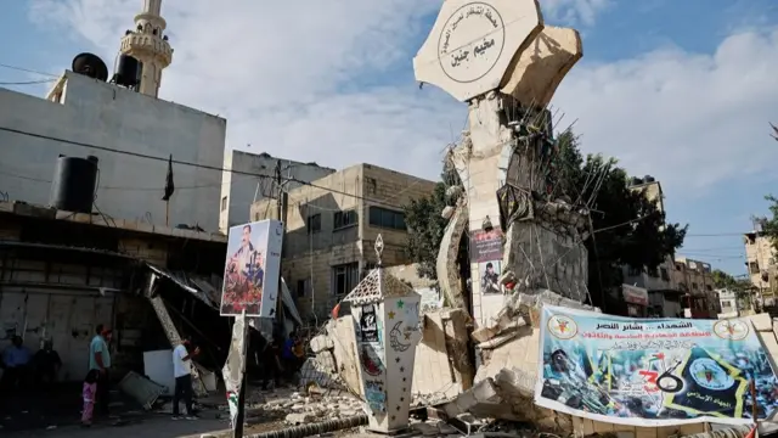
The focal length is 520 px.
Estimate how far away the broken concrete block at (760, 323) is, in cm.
628.1
